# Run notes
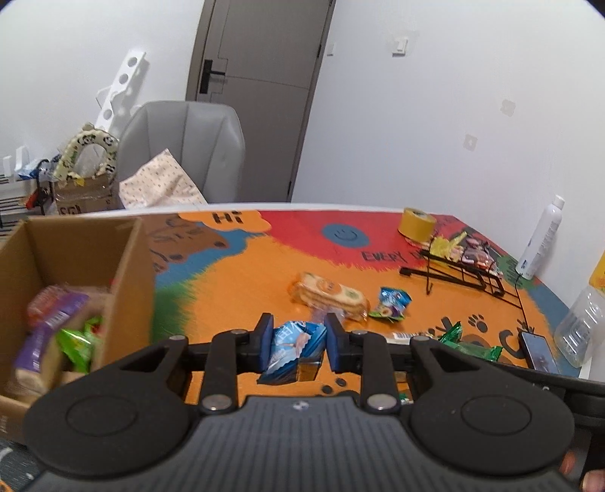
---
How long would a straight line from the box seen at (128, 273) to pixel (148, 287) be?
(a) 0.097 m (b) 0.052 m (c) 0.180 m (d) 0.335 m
b
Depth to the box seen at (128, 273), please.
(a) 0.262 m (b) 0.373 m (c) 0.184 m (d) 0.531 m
c
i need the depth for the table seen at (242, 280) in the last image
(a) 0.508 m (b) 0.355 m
b
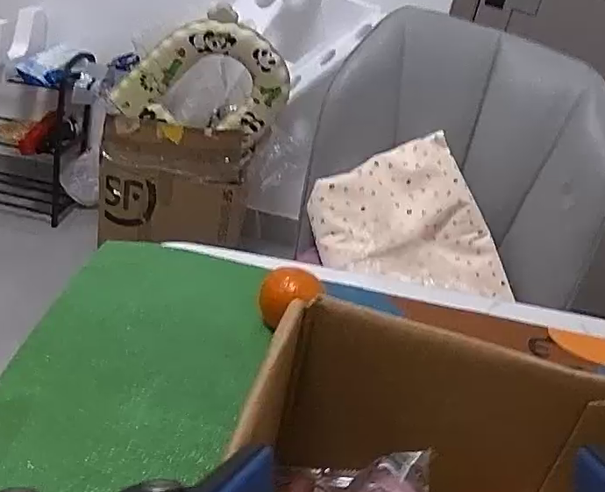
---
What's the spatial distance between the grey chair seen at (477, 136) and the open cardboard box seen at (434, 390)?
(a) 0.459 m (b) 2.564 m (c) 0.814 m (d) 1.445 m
c
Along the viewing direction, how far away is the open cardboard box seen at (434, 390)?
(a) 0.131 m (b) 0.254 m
b
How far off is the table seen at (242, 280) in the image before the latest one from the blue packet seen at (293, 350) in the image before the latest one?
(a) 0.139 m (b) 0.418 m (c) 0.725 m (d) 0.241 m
d
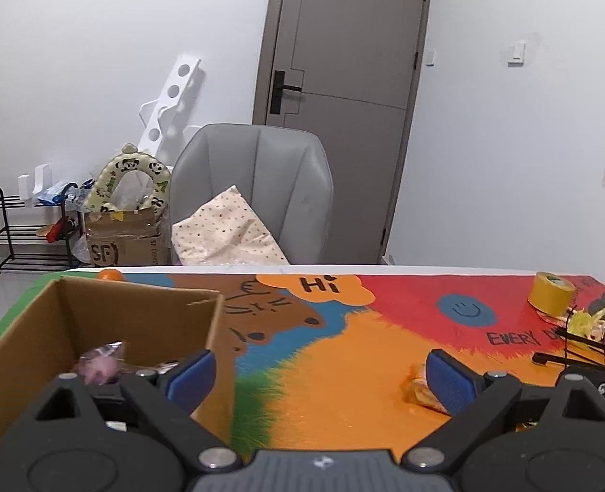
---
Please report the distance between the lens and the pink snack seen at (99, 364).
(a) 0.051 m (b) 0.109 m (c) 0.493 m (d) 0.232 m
d
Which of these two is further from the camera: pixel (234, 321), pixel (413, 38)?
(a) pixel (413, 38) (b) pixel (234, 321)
a
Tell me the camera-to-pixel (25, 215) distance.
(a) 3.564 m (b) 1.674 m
b
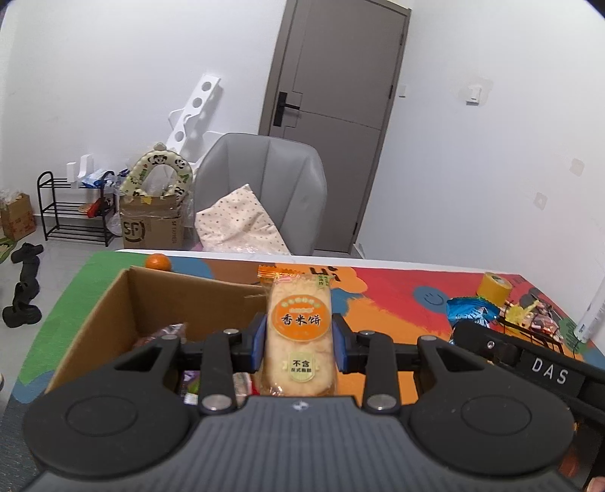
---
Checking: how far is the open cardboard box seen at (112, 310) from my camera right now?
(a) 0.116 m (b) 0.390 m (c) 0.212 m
c
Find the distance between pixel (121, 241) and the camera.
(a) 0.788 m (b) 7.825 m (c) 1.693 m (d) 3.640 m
c
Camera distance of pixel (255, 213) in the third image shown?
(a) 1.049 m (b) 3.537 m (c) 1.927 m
a
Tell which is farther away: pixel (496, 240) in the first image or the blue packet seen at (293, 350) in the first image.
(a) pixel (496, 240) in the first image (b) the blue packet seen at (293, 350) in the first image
a
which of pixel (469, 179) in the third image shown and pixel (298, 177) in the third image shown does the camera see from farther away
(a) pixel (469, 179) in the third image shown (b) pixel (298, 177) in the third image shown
a
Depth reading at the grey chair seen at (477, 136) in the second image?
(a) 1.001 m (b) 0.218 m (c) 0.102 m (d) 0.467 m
a
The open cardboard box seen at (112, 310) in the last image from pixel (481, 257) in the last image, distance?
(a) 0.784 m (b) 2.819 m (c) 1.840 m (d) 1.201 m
d
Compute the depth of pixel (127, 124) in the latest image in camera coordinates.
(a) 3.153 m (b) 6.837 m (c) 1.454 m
c
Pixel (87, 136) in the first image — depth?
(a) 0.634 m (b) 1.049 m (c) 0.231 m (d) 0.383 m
b
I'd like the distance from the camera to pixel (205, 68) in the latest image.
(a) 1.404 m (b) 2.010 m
a
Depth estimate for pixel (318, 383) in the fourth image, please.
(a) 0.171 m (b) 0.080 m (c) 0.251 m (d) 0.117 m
d
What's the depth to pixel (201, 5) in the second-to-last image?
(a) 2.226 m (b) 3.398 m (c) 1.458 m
c
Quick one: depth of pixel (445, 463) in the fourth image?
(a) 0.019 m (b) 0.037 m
b
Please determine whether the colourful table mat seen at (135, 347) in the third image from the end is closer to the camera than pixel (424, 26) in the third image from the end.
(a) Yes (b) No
a
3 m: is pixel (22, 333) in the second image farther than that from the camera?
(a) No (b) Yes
a
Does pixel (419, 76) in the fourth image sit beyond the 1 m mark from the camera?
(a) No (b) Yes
b
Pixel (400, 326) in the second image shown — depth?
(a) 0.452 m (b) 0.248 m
b
